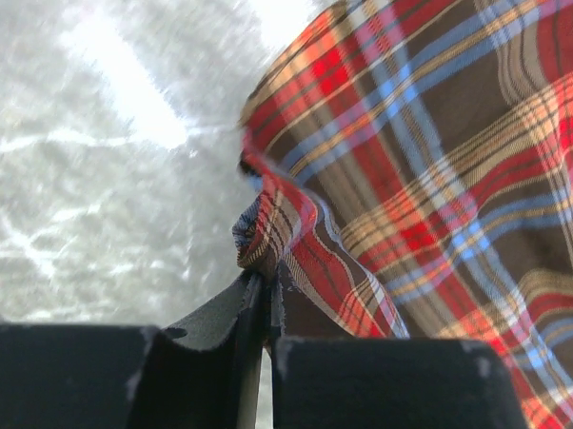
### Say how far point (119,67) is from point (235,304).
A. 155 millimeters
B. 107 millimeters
A

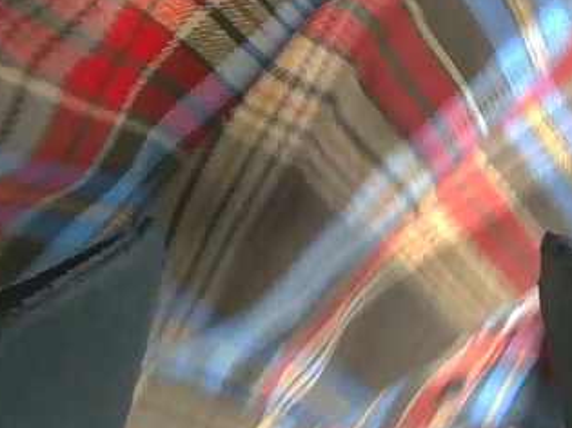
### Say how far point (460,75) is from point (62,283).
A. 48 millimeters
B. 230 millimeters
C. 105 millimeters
C

